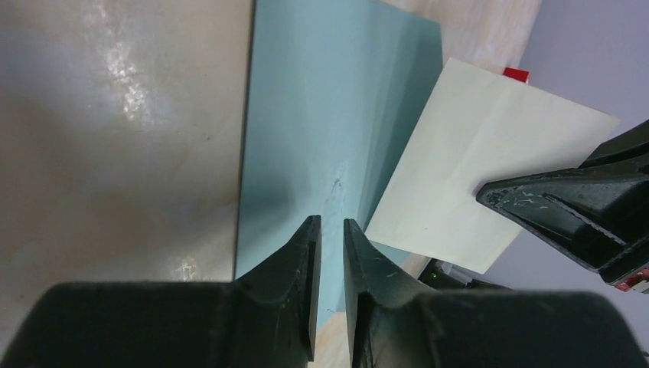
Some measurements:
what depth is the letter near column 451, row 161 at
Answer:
Approximately 7.8in
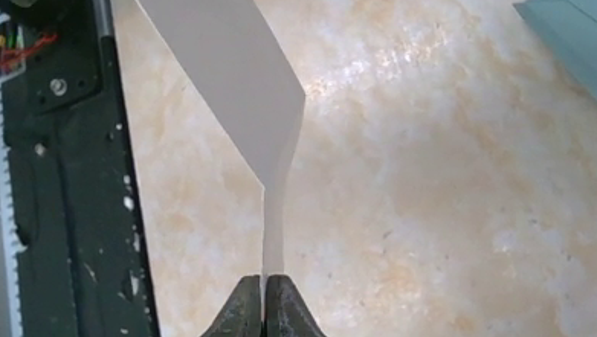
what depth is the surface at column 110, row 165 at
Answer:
Approximately 20.3in
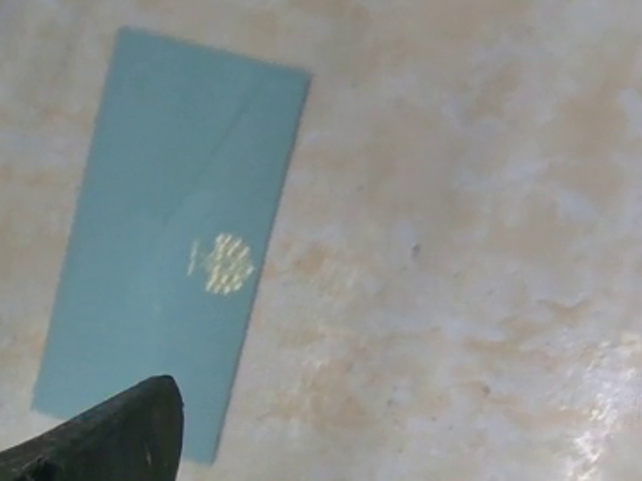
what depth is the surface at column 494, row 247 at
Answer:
Approximately 15.9in
